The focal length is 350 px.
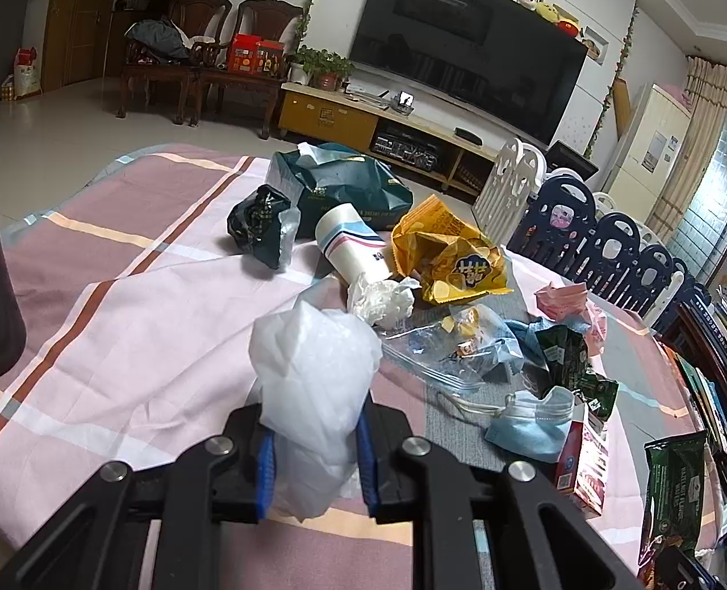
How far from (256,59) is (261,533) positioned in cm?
237.7

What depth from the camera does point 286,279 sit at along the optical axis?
302 millimetres

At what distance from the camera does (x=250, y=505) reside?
59 millimetres

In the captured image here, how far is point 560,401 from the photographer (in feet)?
0.763

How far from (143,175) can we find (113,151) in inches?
65.01

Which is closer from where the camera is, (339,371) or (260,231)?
(339,371)

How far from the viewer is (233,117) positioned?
2.263 metres

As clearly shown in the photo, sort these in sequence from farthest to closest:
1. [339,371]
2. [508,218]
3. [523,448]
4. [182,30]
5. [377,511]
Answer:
[182,30], [508,218], [523,448], [339,371], [377,511]

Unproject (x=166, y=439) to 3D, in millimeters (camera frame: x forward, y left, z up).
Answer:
(151, 101, -78)

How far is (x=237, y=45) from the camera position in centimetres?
169.4

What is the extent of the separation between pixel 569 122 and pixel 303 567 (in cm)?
306.0

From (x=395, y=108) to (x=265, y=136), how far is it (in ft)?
2.941

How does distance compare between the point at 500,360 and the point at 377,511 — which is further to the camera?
the point at 500,360

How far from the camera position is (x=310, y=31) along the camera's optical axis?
1.984 meters

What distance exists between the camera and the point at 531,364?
0.335m

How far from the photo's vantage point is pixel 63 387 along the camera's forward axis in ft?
0.488

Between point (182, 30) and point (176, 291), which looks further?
point (182, 30)

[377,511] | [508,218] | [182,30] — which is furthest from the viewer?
[182,30]

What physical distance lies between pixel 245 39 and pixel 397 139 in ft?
3.901

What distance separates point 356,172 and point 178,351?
10.47 inches

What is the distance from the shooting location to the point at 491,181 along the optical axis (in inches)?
79.19

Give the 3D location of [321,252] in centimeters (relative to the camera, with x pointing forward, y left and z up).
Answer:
(34.4, 4.2, 4.3)

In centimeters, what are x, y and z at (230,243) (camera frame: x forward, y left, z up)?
(31.6, 12.7, 5.1)
